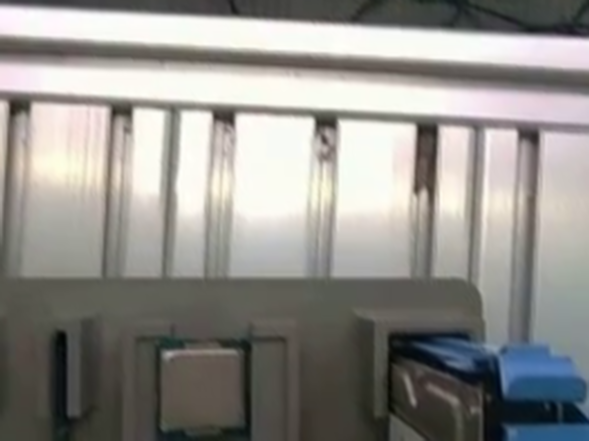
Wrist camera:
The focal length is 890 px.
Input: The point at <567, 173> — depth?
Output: 14.0 inches
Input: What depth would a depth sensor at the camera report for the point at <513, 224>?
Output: 14.0 inches
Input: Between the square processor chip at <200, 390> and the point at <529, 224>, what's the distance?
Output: 5.7 inches
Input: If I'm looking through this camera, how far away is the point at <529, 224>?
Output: 14.0 inches
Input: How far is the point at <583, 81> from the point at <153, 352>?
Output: 7.9 inches
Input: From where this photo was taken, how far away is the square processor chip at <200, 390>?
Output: 12.7 inches
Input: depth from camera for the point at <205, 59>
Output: 14.0 inches
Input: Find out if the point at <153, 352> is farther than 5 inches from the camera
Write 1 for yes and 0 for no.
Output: 1
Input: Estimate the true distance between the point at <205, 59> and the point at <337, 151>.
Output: 2.5 inches
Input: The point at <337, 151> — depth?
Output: 13.9 inches
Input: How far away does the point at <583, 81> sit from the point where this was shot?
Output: 14.3 inches
